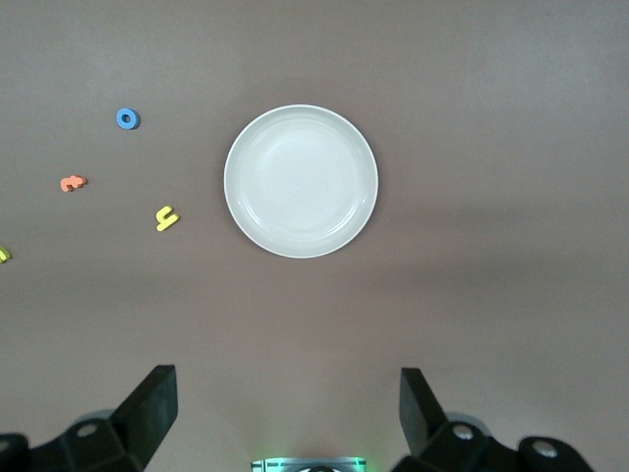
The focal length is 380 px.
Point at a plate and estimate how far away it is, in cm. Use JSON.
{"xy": [302, 171], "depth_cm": 50.5}
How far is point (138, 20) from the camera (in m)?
0.456
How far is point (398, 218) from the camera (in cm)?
52.8
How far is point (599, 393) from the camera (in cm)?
61.1
